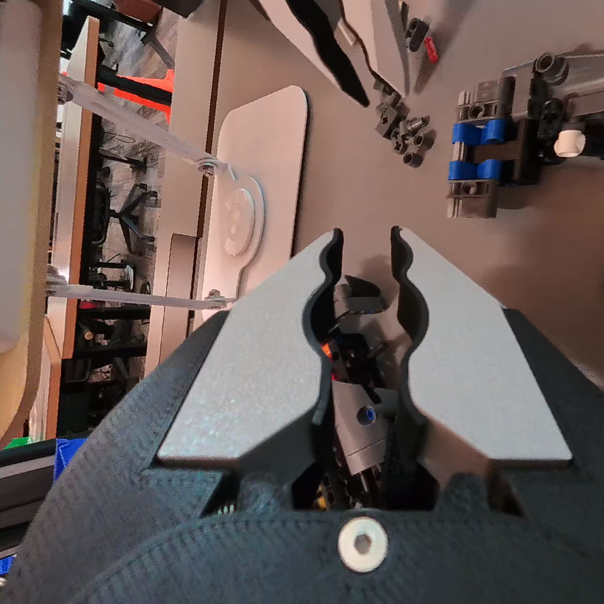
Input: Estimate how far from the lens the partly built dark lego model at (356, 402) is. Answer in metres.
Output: The partly built dark lego model at (356, 402) sits about 0.184 m away.
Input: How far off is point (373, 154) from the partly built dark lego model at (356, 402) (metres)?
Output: They're about 0.149 m apart.
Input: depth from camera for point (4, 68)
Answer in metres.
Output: I'd say 0.240 m.
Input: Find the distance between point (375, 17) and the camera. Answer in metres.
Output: Around 0.164 m.
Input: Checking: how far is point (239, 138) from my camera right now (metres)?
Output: Point (239, 138) sits about 0.385 m away.
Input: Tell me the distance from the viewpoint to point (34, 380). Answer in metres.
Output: 0.242 m or so.
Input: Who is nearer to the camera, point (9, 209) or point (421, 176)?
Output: Point (421, 176) is the nearer one.
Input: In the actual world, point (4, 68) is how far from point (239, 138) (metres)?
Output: It comes to 0.181 m.
